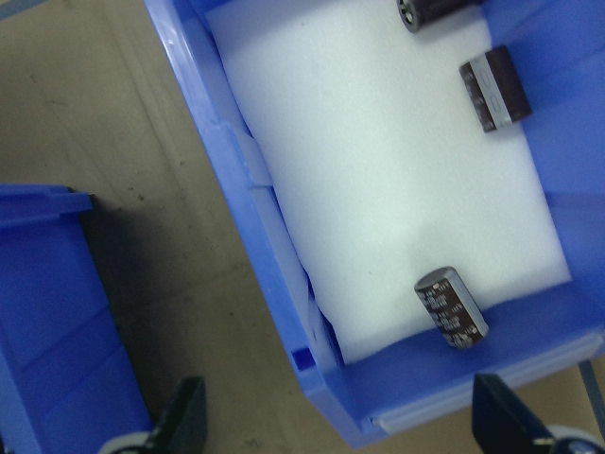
Question: distance from camera to pixel (160,217)? Roughly is fine.
Answer: 31 centimeters

Question: From pixel (228,152), how far is pixel (108,286)? Roughly is fine.
Answer: 18 centimeters

Question: Could you figure out which of pixel (237,303) and pixel (228,152) is farther away?
Answer: Pixel (237,303)

Question: What distance is pixel (402,262) from the camera at? Roughly is fine.
Answer: 30 centimeters

Question: what depth is pixel (108,286) at
Roughly is fine.
Answer: 31 centimeters

Question: Depth estimate for pixel (139,133), please. Roughly is fine.
Answer: 30 centimeters

Question: What is the distance between pixel (139,133) and pixel (237,303), measured point to point? Roughly is fine.
Answer: 14 centimeters

